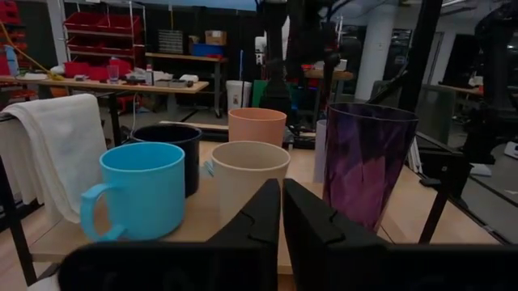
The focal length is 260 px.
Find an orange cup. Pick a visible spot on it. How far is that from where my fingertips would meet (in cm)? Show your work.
Where the fingertips would meet: at (284, 193), depth ~ 11.0 cm
Orange cup: at (256, 124), depth ~ 32.3 cm
Ahead = object depth - fingertip depth = 32.3 - 11.0 = 21.3 cm
Right of the fingertips ~ -1.6 cm
Down from the fingertips ~ -4.8 cm
Straight-line distance = sqrt(ahead**2 + right**2 + down**2) = sqrt(21.3**2 + (-1.6)**2 + (-4.8)**2) = 21.9 cm
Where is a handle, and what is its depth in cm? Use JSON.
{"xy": [91, 196], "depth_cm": 23.2}
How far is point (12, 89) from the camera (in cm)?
292.5
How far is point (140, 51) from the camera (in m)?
5.023
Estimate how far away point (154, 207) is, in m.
0.274
